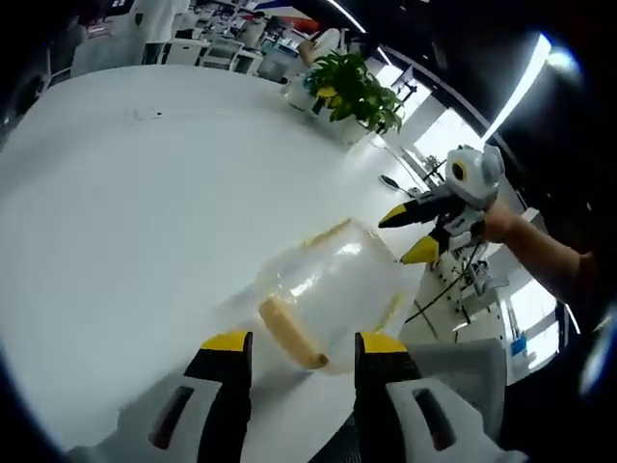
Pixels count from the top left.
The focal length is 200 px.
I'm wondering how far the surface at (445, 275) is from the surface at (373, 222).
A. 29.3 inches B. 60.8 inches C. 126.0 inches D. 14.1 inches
C
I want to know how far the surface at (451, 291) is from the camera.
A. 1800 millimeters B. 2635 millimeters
B
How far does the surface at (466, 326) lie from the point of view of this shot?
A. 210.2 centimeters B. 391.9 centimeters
A
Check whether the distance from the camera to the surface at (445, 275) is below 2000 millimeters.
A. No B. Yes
A
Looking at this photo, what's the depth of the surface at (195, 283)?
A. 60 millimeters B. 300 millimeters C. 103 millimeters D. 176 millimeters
D
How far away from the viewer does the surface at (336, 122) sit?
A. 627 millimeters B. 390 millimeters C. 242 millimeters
A
